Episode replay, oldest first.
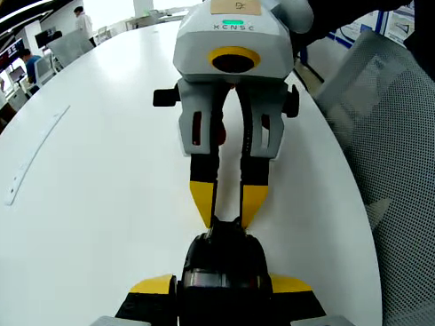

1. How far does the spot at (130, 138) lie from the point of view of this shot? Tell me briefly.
Its depth is about 0.266 meters.
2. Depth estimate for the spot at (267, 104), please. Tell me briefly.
Estimated at 0.138 meters.
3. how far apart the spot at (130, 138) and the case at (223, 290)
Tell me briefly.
Straight line: 0.257 meters.
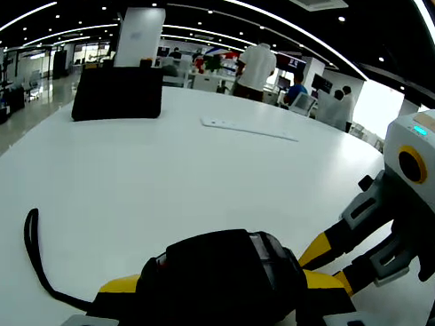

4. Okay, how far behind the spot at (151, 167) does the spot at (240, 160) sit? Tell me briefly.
My estimate is 0.068 meters.
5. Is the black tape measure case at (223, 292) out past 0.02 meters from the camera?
Yes
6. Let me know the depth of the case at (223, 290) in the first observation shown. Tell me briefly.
That's 0.068 meters.
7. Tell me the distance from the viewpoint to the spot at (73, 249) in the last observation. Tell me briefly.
About 0.117 meters.
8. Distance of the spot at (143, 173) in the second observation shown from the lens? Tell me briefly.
Approximately 0.228 meters.
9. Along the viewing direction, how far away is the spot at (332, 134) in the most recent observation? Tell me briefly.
It's 0.763 meters away.
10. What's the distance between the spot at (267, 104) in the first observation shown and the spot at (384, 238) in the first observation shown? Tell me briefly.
Just about 0.220 meters.
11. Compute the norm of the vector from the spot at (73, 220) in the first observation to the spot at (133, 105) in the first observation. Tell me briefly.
Around 0.235 meters.
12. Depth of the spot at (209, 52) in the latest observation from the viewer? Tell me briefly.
Close to 5.856 meters.
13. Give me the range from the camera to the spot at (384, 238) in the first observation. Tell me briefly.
Approximately 0.152 meters.
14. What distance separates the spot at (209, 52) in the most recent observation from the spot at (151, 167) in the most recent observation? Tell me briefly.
Somewhere around 6.873 meters.
